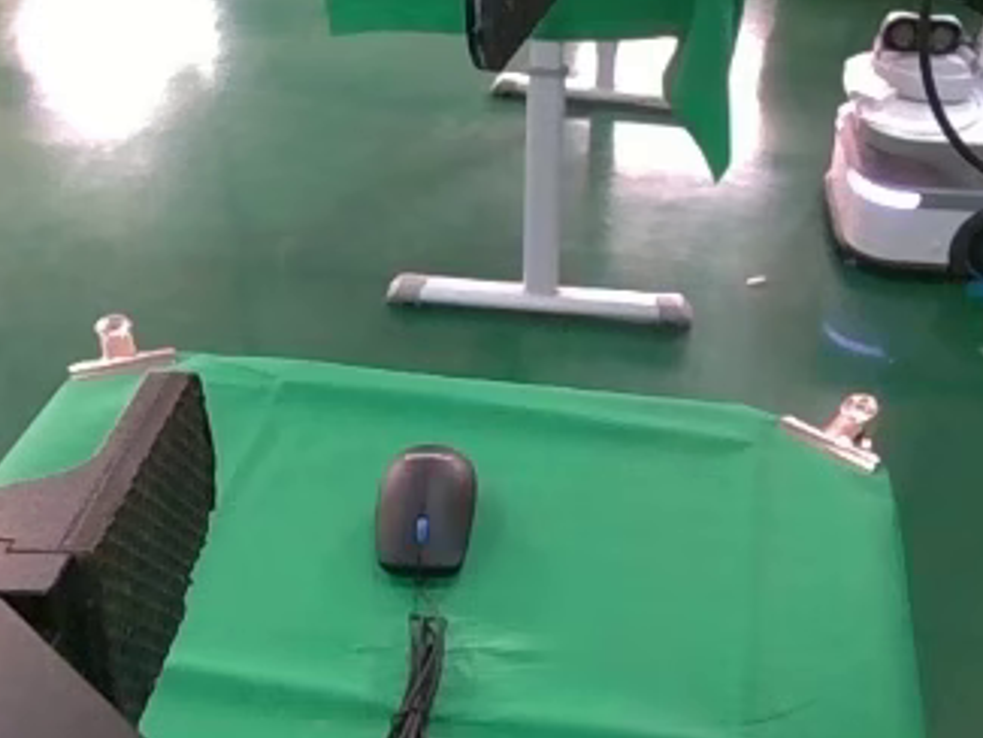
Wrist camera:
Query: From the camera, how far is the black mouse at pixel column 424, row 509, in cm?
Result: 80.0 centimeters.
